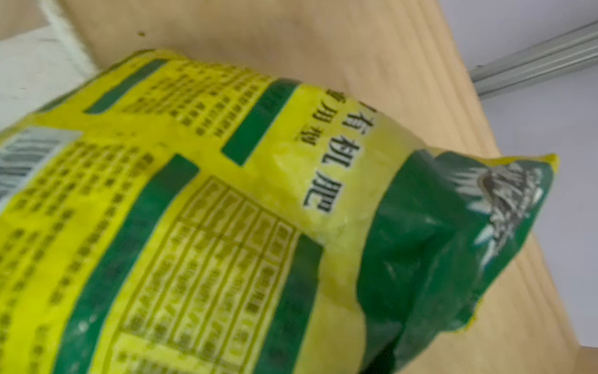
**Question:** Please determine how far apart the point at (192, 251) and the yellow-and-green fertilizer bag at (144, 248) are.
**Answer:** around 0.3 in

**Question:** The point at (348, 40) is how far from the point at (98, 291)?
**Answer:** around 6.8 in

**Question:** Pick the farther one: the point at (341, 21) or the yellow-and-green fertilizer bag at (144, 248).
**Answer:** the point at (341, 21)

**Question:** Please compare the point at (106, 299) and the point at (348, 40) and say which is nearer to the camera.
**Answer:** the point at (106, 299)

